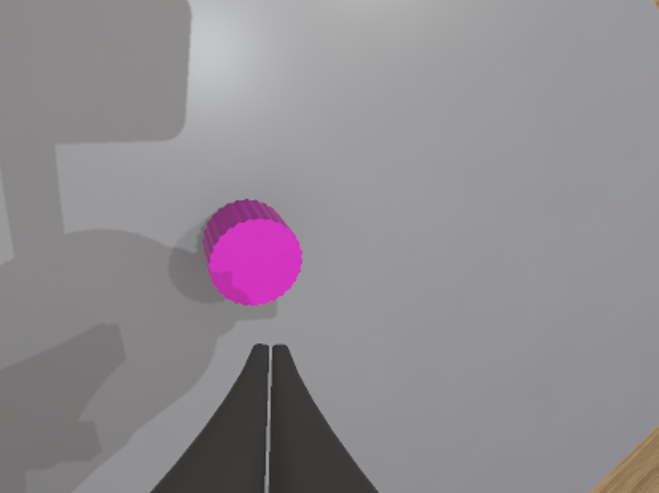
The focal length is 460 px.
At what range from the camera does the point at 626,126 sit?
22.6 centimetres

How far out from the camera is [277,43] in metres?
0.157

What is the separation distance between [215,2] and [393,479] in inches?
9.87

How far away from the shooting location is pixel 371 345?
223 millimetres

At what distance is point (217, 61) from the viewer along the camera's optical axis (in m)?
0.152

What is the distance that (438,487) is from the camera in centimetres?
28.0

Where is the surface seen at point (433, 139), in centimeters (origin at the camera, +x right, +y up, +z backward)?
(4.2, 4.5, -19.3)

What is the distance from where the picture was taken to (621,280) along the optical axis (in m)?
0.265

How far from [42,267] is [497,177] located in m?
0.190

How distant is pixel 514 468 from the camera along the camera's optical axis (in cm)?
29.7

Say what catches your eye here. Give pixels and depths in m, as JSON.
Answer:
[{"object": "cap", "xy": [250, 253], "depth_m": 0.157}]

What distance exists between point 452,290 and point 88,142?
0.170m

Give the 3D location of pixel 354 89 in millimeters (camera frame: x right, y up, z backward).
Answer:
(9, 59, -173)

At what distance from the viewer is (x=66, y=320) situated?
0.167 metres
